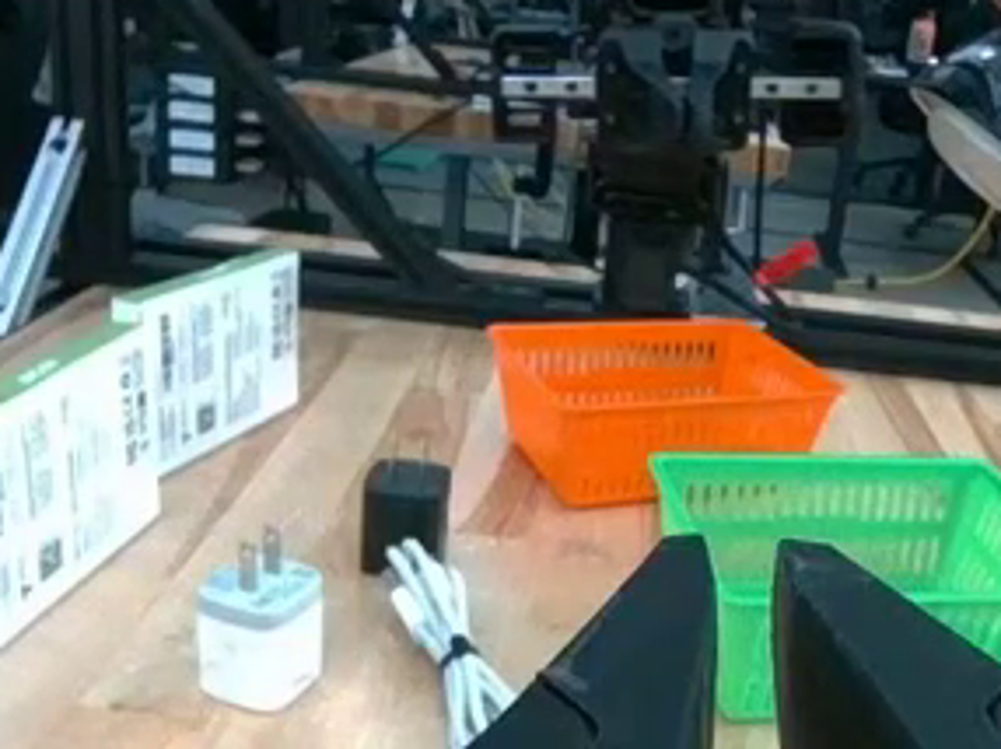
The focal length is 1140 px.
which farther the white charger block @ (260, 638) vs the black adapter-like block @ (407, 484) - The black adapter-like block
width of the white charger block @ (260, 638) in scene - 39 millimetres
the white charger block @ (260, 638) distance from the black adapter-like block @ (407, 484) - 106 millimetres
